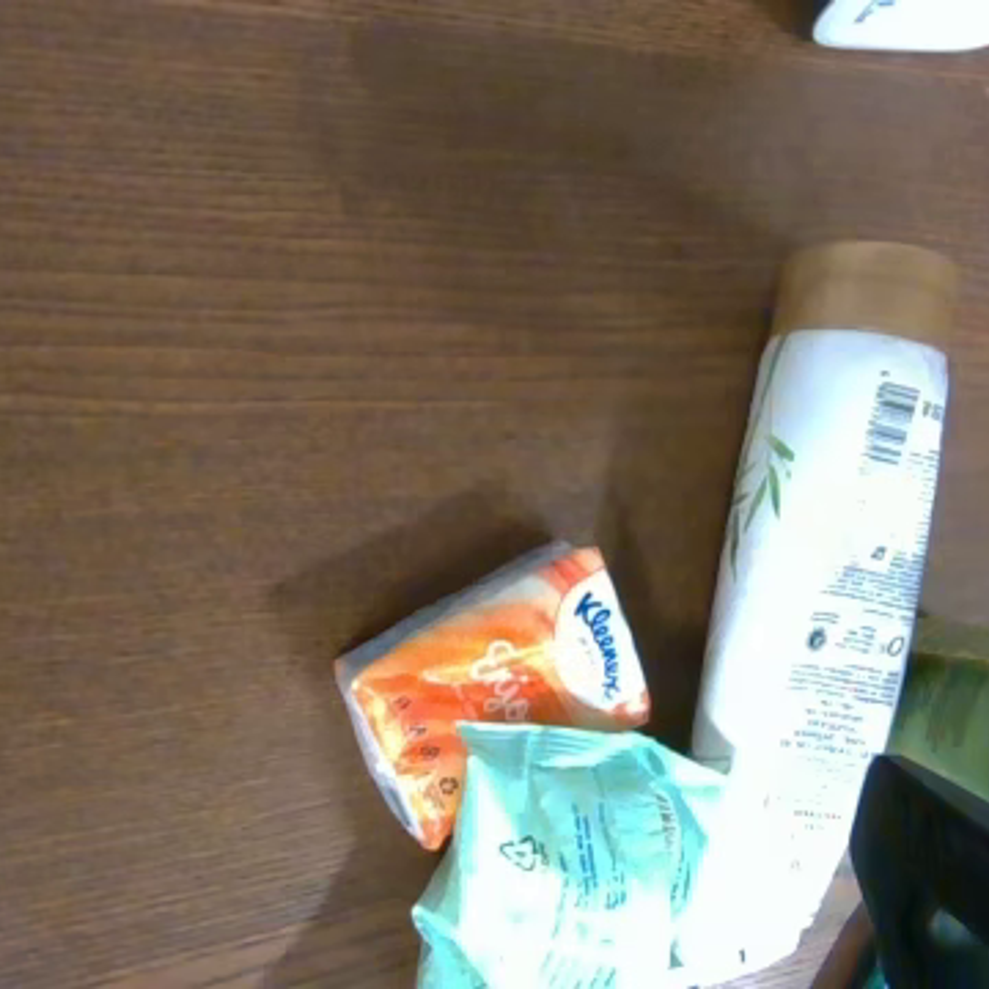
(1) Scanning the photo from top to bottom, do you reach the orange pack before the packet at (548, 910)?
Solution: Yes
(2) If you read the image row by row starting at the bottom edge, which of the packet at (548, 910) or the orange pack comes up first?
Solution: The packet
